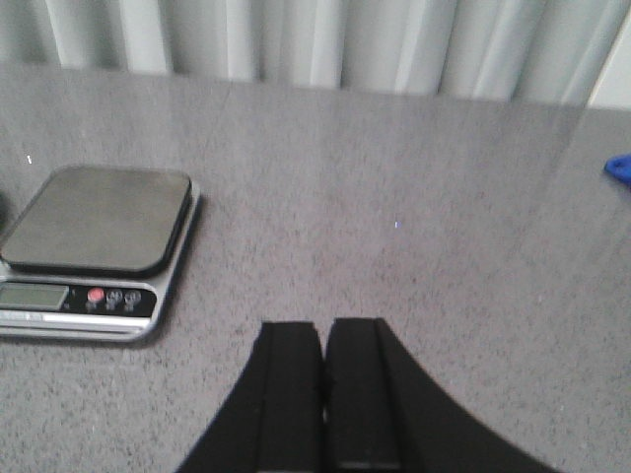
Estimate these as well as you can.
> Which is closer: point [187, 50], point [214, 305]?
Point [214, 305]
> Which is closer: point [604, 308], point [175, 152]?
Point [604, 308]
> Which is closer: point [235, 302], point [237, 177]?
Point [235, 302]
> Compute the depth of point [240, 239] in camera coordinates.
483mm
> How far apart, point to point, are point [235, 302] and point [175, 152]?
253mm
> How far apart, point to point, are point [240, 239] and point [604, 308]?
347mm
